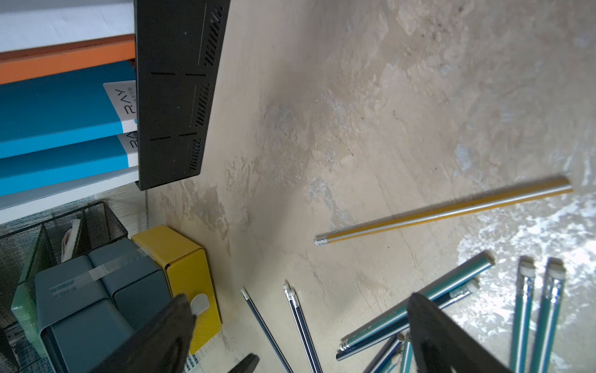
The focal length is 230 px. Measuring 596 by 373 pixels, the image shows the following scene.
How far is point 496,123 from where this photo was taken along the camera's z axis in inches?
5.25

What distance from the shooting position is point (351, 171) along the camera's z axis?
205mm

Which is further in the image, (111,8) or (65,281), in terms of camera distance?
(65,281)

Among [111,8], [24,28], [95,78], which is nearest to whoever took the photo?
[24,28]

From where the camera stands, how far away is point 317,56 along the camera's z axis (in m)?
0.195

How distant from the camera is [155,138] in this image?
0.292 m

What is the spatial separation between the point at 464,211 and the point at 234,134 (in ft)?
0.835

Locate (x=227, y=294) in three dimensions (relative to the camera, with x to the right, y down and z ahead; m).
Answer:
(-0.136, 0.191, 0.454)

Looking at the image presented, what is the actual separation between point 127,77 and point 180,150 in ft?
0.336

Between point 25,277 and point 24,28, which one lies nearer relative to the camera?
point 24,28

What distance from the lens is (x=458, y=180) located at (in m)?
0.154

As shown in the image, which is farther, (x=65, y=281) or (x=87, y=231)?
(x=87, y=231)

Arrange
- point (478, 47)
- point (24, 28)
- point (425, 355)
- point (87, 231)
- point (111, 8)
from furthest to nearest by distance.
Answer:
1. point (87, 231)
2. point (111, 8)
3. point (24, 28)
4. point (478, 47)
5. point (425, 355)

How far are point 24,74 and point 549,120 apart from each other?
0.371 metres

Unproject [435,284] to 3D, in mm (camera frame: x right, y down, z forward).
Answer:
(106, 71, 183)

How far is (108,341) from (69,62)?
292 mm

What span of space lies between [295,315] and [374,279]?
0.466 ft

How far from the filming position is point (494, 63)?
12.7 cm

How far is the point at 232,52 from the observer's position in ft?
0.860

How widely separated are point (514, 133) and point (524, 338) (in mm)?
124

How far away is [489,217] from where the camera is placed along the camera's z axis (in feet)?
0.488

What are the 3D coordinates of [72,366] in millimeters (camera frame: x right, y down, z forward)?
(-249, 185, 265)

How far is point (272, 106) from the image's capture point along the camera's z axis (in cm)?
24.5
